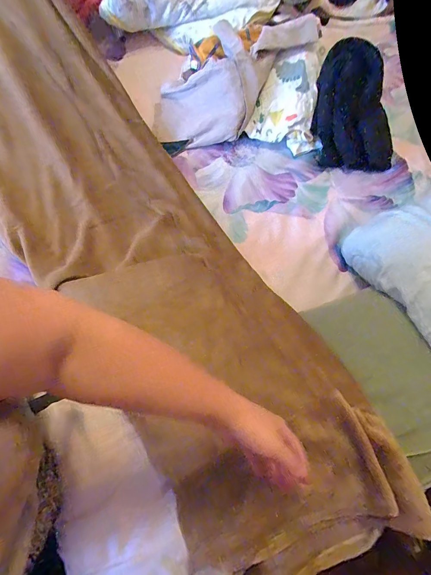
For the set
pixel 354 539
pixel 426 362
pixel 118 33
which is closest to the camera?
pixel 354 539

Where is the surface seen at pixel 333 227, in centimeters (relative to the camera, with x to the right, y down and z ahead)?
(28.0, -14.1, 69.5)

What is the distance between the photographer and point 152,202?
0.71m

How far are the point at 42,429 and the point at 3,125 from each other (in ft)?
2.70

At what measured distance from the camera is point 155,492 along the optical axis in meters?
0.51

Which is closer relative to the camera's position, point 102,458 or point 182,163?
point 102,458

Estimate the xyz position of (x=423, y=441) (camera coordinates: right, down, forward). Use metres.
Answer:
(0.324, 0.240, 0.459)

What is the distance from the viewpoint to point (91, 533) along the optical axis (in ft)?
1.61

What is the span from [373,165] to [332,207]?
178 mm

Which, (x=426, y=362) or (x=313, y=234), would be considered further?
(x=313, y=234)

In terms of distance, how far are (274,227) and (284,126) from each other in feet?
0.86

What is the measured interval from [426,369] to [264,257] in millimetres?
374

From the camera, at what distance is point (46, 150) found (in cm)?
88.4

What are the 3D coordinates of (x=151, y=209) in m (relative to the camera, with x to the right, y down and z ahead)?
(-0.155, -0.189, 0.710)

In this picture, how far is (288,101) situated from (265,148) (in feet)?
0.40

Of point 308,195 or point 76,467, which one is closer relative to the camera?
point 76,467

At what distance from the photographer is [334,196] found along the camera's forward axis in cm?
72.1

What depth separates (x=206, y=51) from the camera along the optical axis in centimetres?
82.6

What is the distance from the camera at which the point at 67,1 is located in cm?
76.2

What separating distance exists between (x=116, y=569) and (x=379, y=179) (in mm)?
958

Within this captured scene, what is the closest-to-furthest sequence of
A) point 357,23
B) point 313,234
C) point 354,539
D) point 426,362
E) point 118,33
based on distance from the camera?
point 354,539
point 426,362
point 313,234
point 118,33
point 357,23

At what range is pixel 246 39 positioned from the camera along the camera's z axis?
85.7 centimetres

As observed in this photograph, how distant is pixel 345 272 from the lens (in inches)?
26.50
